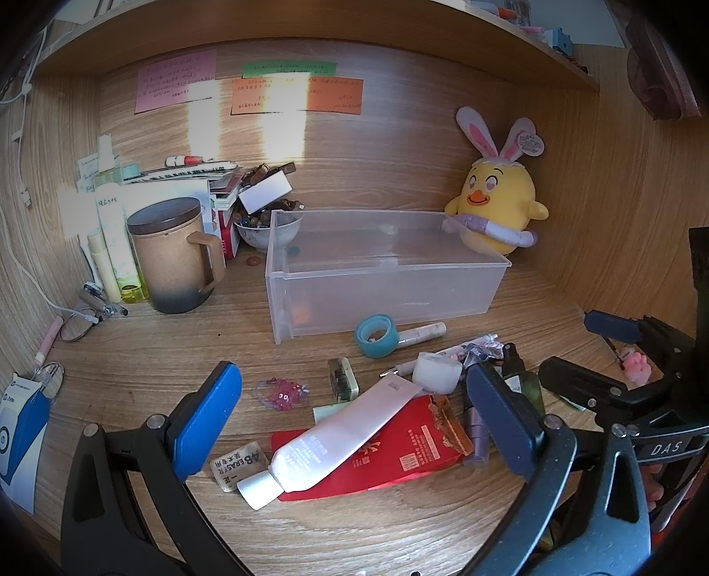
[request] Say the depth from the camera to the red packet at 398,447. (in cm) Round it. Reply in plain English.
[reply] About 16 cm.
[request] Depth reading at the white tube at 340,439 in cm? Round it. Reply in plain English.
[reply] 16 cm from the camera.
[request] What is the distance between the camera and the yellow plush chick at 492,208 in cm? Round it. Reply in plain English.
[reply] 38 cm.
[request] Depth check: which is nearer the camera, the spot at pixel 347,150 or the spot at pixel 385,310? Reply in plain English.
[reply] Going with the spot at pixel 385,310.
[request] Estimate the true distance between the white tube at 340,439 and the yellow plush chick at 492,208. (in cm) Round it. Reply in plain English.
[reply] approx 39 cm
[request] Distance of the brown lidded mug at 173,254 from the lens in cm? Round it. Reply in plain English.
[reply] It's about 23 cm away.
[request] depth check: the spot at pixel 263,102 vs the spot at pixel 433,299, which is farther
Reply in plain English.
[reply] That's the spot at pixel 263,102.
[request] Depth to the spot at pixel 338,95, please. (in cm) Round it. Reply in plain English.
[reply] Roughly 35 cm.
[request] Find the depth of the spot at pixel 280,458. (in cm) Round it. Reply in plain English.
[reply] Depth: 14 cm.
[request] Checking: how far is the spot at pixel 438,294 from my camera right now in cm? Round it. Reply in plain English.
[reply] I'd estimate 27 cm.
